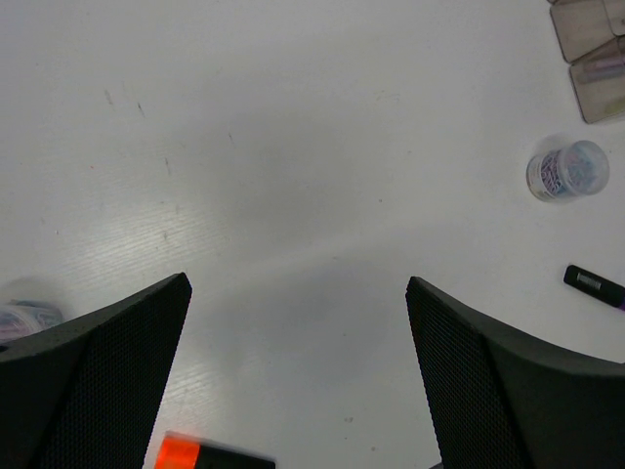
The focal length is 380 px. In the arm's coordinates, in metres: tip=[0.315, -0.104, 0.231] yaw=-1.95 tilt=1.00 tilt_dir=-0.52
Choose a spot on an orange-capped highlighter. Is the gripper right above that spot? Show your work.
Orange-capped highlighter: at (181, 451)
Where the gripper would land: (255, 279)
Offset right in the picture ≈ -0.061 m
Offset up in the picture ≈ -0.149 m
Picture right, in the arm's axes = (cos(yaw), sin(yaw)) = (cos(-1.95), sin(-1.95)) = (-0.370, -0.929)
Picture up, in the arm's axes = (-sin(yaw), cos(yaw)) = (0.929, -0.370)
Move = offset right × picture right + offset up × picture up = -0.061 × (-0.370, -0.929) + (-0.149) × (0.929, -0.370) = (-0.116, 0.112) m
New position = tip + move = (0.315, -0.104) + (-0.116, 0.112) = (0.199, 0.008) m
Distance to move = √((-0.116)² + 0.112²) = 0.161 m
Lined up (within 0.02 m)? 0.161 ≥ 0.02, so no
